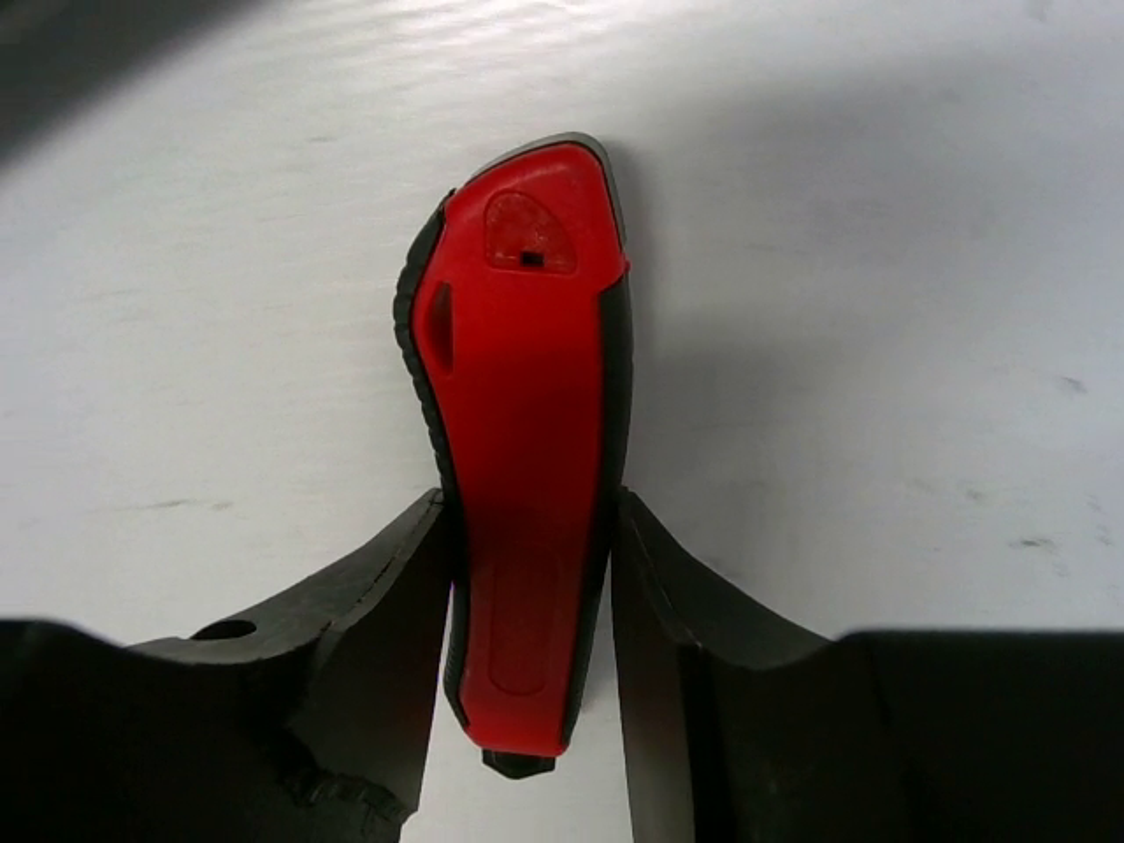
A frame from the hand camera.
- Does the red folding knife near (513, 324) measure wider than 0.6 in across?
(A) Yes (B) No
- (A) Yes
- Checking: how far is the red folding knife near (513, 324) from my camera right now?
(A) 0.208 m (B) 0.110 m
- (B) 0.110 m
